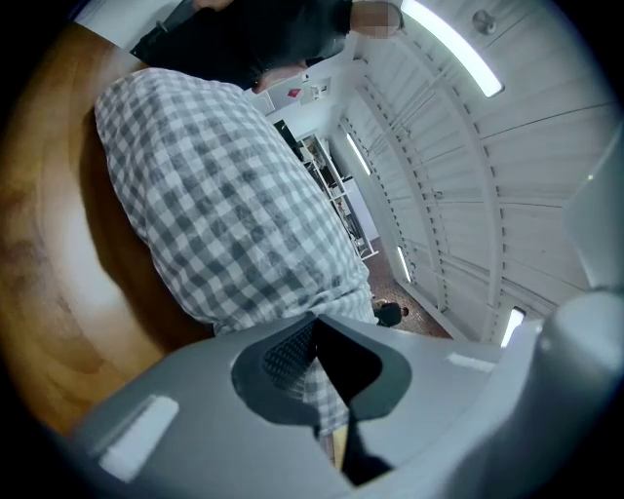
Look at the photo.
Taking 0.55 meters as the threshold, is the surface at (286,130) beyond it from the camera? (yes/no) yes
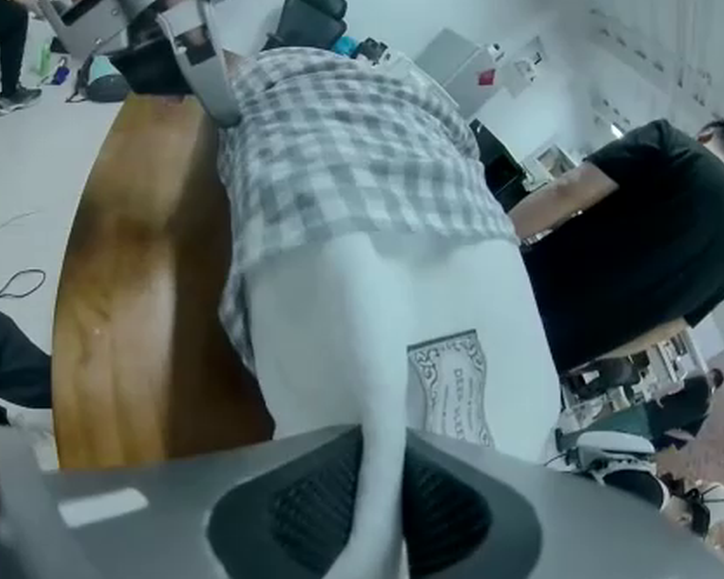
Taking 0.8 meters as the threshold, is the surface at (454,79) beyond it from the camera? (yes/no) yes
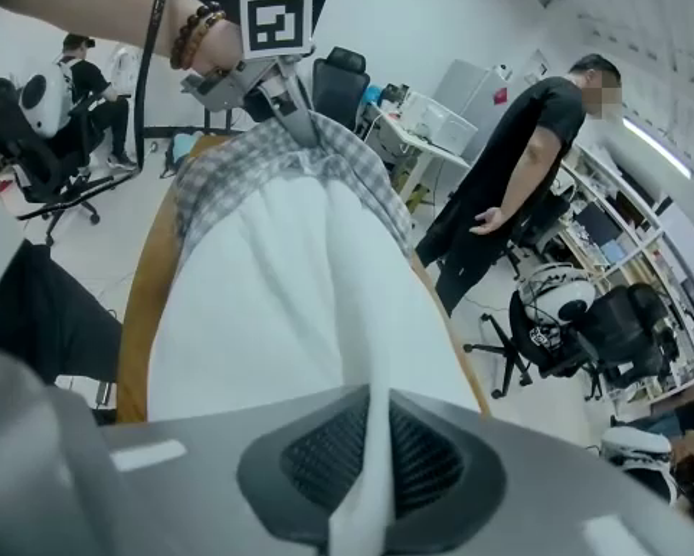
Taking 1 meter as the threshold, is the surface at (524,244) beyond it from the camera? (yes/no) yes
